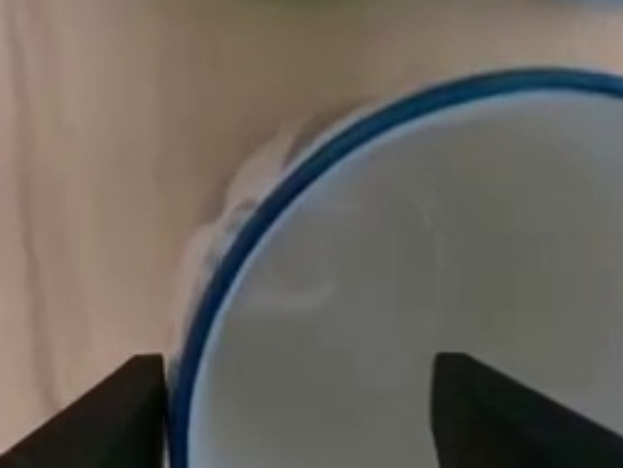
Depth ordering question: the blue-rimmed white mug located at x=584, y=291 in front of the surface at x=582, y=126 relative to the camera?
no
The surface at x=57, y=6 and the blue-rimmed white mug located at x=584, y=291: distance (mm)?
approx. 149 mm
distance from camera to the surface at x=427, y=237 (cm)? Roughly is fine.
approx. 15 cm
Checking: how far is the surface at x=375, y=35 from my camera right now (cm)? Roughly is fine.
approx. 23 cm
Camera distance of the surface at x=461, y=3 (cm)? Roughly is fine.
approx. 23 cm
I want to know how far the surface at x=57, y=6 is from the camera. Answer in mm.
approx. 205 mm
